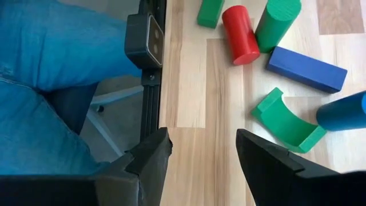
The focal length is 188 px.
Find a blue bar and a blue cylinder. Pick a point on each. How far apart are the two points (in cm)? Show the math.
Blue bar: pixel (307, 68), depth ~ 19.3 cm
Blue cylinder: pixel (343, 111), depth ~ 15.9 cm
Difference across the image ~ 4.5 cm
Depth difference = 19.3 - 15.9 = 3.4 cm
Straight-line distance = sqrt(difference across the image**2 + depth difference**2) = sqrt(4.5**2 + 3.4**2) = 5.6 cm
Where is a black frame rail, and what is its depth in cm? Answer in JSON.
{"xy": [149, 86], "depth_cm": 22.8}
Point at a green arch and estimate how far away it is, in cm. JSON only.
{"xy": [286, 119], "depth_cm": 19.0}
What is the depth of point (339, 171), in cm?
18.5
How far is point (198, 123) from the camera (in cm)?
21.2
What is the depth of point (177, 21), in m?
0.242
